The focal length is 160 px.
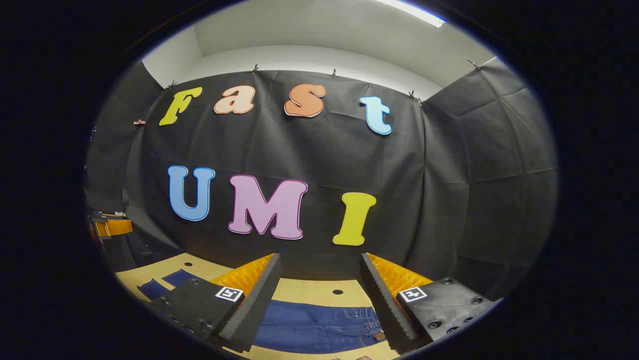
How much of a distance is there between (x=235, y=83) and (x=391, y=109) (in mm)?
792

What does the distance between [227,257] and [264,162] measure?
552 millimetres

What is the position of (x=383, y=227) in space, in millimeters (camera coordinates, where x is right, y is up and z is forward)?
(285, -221, 658)

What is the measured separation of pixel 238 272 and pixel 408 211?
75.9 cm

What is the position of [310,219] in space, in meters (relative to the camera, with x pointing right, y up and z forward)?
(-0.038, -0.161, 0.620)

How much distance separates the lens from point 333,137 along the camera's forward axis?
61.3cm

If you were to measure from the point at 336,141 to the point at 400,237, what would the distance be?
1.933 feet

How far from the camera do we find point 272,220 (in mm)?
602

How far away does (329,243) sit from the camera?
0.640 meters

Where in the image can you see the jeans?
(320, 325)

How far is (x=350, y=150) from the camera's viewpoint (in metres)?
0.626

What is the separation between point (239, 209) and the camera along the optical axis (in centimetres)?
57.7

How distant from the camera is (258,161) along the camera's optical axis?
576mm

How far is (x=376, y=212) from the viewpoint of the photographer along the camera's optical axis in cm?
65.2

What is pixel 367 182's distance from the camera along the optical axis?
0.643 metres
